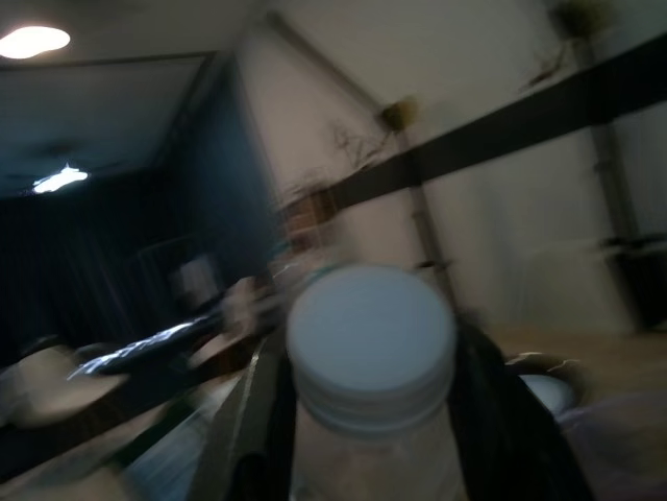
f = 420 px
Q: Can you tell how far point (479, 397) is from the camera?
A: 2.5 cm B: 4.3 cm C: 7.4 cm D: 12.5 cm
A: C
Q: So how far away from us is the white cap at (370, 344) in this picture?
A: 31.8 cm B: 16.1 cm C: 63.0 cm D: 8.1 cm
A: D
Q: Which sits closer to the camera, point (334, 380) or point (562, 73), in this frame?
A: point (334, 380) B: point (562, 73)
A: A
